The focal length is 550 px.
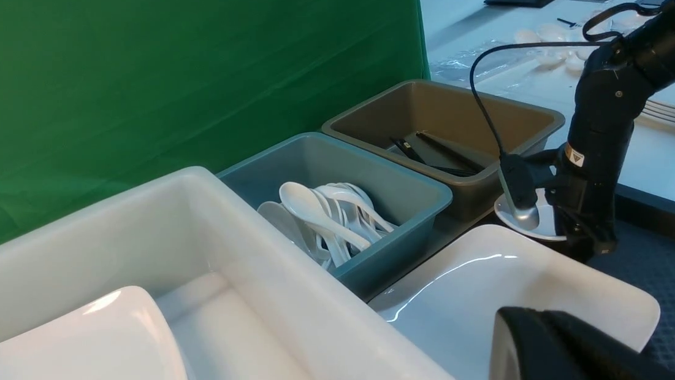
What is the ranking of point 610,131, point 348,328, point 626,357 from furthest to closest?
point 610,131 → point 348,328 → point 626,357

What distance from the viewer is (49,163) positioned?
2.115 feet

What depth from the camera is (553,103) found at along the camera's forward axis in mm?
1015

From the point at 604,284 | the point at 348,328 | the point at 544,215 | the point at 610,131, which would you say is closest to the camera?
the point at 348,328

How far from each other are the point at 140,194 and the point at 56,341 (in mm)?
188

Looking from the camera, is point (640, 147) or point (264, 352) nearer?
point (264, 352)

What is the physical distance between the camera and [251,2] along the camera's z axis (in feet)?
2.453

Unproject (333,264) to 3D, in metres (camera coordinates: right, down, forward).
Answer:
(-0.004, 0.087, 0.638)

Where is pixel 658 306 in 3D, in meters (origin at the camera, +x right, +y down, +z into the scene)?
(0.316, 0.115, 0.552)

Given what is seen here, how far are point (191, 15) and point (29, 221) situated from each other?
317 mm

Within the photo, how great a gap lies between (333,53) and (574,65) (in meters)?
0.536

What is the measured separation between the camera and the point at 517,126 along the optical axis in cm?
83.6

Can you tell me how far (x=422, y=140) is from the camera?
97.3 centimetres

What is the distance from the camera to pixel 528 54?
1218 mm

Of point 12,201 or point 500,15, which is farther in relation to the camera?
point 500,15

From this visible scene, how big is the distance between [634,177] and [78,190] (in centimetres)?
73.5

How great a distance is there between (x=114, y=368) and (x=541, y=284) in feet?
1.553

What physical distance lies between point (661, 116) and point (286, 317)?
2.236 feet

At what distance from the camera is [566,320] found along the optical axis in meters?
0.107

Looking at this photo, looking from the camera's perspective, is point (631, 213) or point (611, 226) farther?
point (631, 213)

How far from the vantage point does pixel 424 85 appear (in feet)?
3.159

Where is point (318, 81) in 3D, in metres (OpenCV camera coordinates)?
(-0.030, -0.172, 0.878)

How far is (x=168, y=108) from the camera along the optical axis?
28.32 inches
